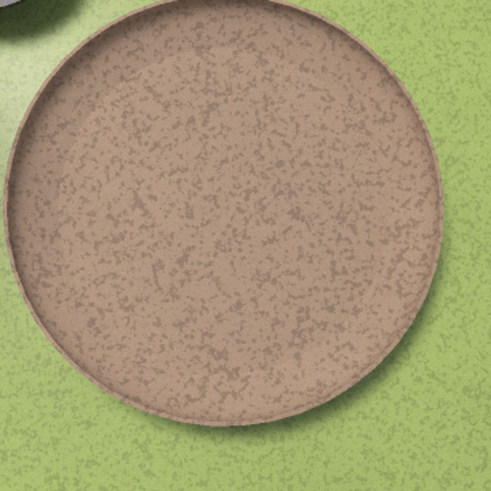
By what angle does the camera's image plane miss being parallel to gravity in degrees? 82
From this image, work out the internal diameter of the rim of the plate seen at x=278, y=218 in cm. 17.6
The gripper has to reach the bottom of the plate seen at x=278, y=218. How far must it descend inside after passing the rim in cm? 1.4
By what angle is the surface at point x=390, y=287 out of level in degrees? 25
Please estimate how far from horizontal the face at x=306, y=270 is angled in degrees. 0
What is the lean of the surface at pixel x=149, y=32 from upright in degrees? 57
